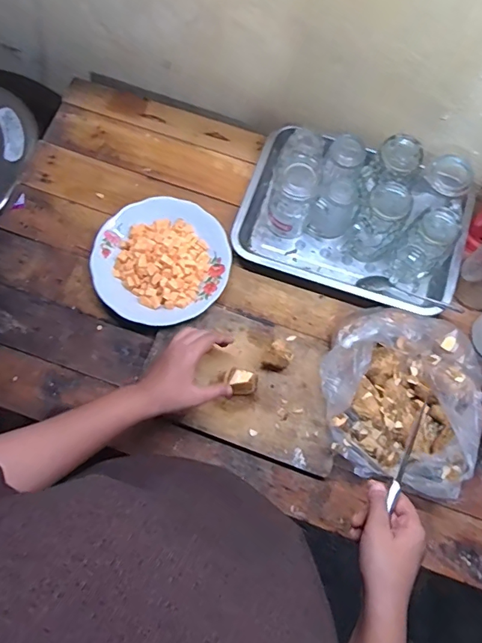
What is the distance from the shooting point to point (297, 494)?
0.630 meters

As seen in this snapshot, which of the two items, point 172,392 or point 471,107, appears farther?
point 471,107

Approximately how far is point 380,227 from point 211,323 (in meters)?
0.283

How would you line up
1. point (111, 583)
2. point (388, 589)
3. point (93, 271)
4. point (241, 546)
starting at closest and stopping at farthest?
1. point (111, 583)
2. point (241, 546)
3. point (388, 589)
4. point (93, 271)

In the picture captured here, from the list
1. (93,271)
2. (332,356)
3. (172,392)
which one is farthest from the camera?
(93,271)

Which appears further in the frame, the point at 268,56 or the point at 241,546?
the point at 268,56

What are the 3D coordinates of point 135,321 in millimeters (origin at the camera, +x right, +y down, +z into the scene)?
(-160, 0, 682)

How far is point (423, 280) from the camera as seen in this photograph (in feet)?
2.354

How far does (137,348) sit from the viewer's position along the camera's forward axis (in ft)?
2.256

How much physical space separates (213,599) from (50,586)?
89 millimetres

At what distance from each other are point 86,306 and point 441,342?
0.541 m

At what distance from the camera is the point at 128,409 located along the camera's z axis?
0.519 meters

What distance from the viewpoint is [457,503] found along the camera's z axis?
0.627 metres

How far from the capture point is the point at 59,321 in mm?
696

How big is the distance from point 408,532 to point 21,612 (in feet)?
1.236

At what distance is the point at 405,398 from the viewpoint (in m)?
0.639

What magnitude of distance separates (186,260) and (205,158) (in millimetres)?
215

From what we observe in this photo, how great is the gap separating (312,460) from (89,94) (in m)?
0.736

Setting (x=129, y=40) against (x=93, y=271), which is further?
(x=129, y=40)

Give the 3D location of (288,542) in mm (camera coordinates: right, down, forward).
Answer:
(41, 191, 388)

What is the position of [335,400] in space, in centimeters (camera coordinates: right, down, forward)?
(12.9, 10.8, 61.4)

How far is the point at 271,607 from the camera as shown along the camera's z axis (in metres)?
0.273

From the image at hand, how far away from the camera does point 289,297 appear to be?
0.719 metres
